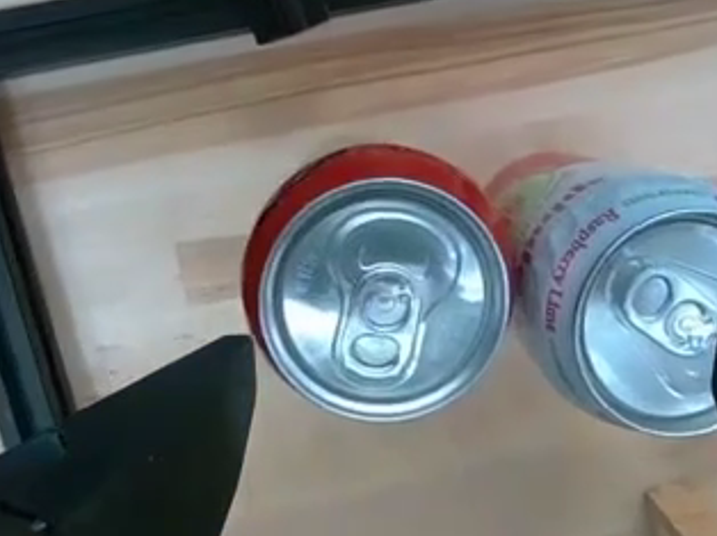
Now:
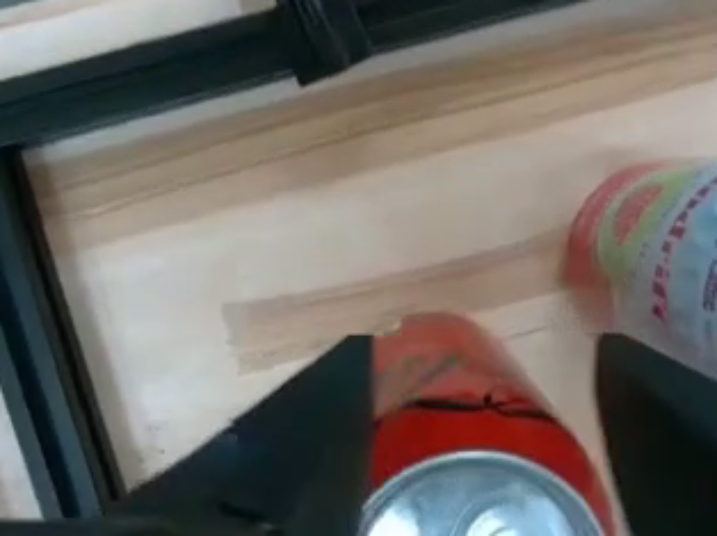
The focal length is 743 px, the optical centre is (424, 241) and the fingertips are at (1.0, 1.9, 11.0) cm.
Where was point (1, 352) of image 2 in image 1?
out of view
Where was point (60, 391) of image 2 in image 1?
[17, 312]
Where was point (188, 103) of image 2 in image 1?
[149, 51]
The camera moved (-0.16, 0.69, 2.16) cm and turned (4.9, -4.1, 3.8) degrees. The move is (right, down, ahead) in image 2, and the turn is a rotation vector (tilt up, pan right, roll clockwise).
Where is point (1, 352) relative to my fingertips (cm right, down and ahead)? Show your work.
Match in image 1: out of view, so can't triangulate
Depth ≈ 23.1 cm
Right of the camera ≈ -13.3 cm
Down from the camera ≈ 3.5 cm
From the fingertips = (right, down, depth) - fingertips = (-13.3, 3.5, 23.1) - (1.0, 1.9, 11.0) = (-14.3, 1.6, 12.1) cm
Between the fingers? no
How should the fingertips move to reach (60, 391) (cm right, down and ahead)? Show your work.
Match in image 1: (17, 312)
Lens distortion: small
With the camera's turn undone = (17, 312) rotated by (-4.9, 4.1, -3.8) degrees = (86, 398)
Shift in x = 86 - 60 = 26 px
Pixels from centre = 86 - 424 = -338 px
Depth = (focal length · move right - pixels from centre · move ahead) / shift = (743 · (-0.16) - (-338) · 2.16) / 26 = (-118.88 - (-730.08)) / 26 = 611.2 / 26 = 23.5 cm
Right of the camera = (x - centre x) · depth / focal length = (60 - 424) · 23.5 / 743 = -11.5 cm
Down from the camera = (y - centre y) · depth / focal length = (391 - 241) · 23.5 / 743 = 4.7 cm
From the fingertips = (right, down, depth) - fingertips = (-11.5, 4.7, 23.5) - (1.0, 1.9, 11.0) = (-12.5, 2.8, 12.5) cm
Between the fingers? no
